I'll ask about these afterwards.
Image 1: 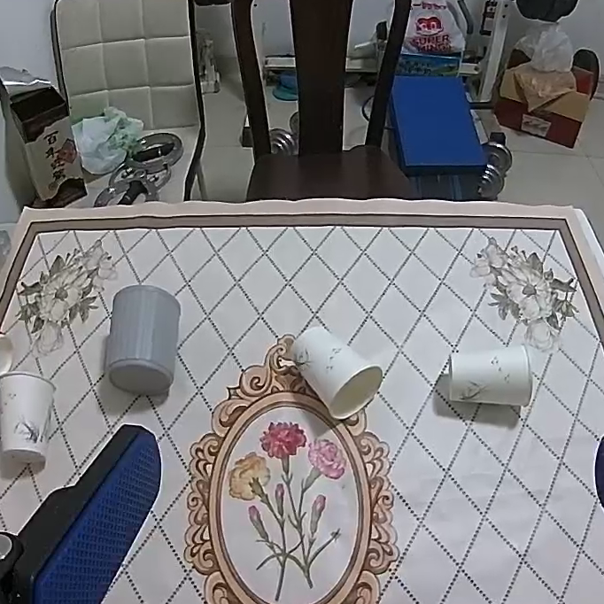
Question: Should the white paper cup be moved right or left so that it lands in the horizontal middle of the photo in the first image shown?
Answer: Left.

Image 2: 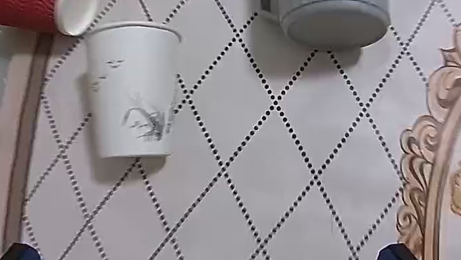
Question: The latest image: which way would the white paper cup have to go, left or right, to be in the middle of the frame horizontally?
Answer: Right.

